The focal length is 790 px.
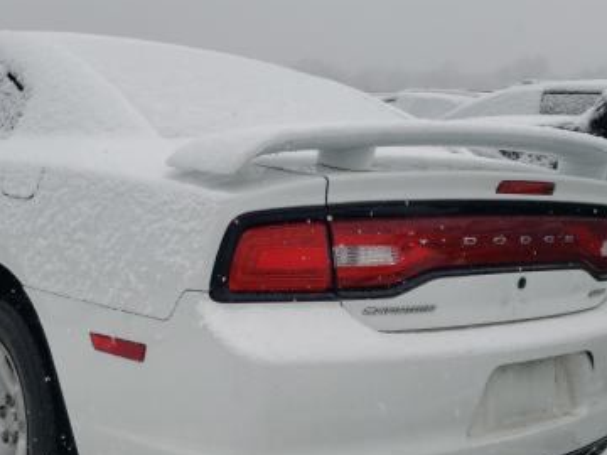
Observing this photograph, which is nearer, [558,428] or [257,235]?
[257,235]

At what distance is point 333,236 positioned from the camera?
162 centimetres

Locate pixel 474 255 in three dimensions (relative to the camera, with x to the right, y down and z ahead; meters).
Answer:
(0.37, 0.06, 1.77)

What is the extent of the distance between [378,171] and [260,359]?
0.51 m

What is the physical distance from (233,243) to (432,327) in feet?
1.54

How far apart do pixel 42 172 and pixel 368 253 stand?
87 centimetres

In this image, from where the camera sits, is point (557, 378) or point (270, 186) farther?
point (557, 378)

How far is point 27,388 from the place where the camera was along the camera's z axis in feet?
6.25

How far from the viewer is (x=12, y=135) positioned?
225 centimetres

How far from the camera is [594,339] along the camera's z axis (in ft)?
6.57

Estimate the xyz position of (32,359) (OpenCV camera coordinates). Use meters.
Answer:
(-0.67, 0.33, 1.90)

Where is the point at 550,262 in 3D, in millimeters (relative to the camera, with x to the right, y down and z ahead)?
(587, 85, 1962)

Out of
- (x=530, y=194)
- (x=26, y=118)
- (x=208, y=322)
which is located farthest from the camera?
(x=26, y=118)

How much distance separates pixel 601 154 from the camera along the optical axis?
85.0 inches

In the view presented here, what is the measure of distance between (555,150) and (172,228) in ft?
3.39

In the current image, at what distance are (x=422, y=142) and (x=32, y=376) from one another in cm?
108

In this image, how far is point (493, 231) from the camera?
1.81 m

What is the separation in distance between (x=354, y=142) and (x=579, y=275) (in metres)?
0.77

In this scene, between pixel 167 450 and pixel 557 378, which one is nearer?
pixel 167 450

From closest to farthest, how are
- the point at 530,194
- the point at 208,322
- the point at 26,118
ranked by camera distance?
the point at 208,322 → the point at 530,194 → the point at 26,118

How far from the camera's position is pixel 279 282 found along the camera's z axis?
1.59m

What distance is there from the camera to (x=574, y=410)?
78.4 inches

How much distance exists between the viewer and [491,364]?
5.69ft
